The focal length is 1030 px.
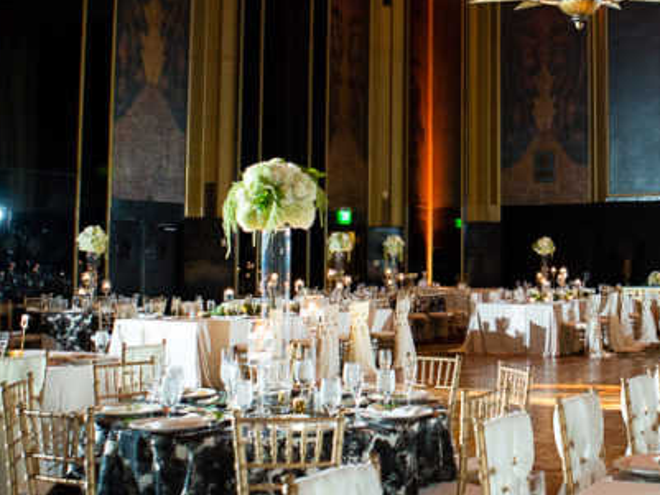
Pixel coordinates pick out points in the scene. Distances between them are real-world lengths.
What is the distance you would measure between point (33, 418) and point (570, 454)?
2097 millimetres

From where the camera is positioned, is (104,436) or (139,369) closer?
(104,436)

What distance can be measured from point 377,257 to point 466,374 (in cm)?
647

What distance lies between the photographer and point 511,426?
331cm

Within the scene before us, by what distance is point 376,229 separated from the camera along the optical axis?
18434mm

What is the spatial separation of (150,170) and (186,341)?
4696 millimetres

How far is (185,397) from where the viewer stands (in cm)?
517

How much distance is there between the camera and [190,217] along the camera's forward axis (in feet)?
49.0

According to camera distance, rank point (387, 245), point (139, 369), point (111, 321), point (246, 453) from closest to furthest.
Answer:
point (246, 453) < point (139, 369) < point (111, 321) < point (387, 245)

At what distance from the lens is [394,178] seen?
18.8m

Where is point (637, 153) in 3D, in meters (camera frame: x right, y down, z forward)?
(5.88, -1.78, 19.18)

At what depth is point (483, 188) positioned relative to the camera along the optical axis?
20.6 metres

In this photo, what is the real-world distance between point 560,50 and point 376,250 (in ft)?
18.6

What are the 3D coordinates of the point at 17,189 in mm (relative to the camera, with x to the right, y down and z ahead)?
(-3676, -693, 12461)

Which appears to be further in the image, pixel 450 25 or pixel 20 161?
pixel 450 25

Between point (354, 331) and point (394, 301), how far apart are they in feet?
15.8

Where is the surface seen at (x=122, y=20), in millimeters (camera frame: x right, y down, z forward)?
(-2760, -3040, 13826)

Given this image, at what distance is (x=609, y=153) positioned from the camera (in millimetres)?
19526

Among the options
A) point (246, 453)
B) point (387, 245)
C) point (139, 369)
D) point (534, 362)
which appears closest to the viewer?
point (246, 453)

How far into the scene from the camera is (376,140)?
61.1ft

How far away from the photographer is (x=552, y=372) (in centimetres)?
1248

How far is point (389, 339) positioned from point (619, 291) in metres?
4.55

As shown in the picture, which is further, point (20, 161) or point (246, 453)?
point (20, 161)
